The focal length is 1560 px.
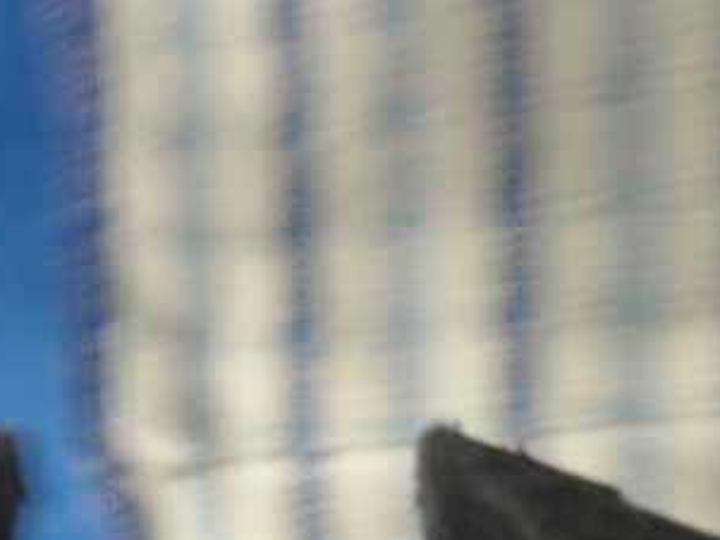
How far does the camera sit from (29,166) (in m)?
0.20

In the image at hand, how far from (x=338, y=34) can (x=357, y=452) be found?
0.169 ft

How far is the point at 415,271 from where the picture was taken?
0.19 metres

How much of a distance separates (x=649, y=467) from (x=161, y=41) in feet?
0.26

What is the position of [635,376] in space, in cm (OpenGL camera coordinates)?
(3.2, -1.3, -18.6)

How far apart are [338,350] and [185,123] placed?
0.03m

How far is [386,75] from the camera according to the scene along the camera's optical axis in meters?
0.19

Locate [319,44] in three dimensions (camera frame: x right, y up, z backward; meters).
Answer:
(-0.005, 0.027, -0.190)

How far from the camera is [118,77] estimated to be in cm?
19.7

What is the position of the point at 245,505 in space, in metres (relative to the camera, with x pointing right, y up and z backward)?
(-0.015, -0.030, -0.199)

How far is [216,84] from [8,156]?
3.0 centimetres

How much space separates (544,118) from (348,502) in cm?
5.3

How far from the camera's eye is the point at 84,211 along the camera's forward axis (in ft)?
0.66

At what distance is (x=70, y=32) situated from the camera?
0.20 m

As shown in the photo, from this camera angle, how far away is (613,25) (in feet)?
0.60

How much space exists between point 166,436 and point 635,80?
73 mm

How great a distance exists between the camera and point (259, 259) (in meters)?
0.20

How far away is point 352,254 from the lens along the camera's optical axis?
0.19m
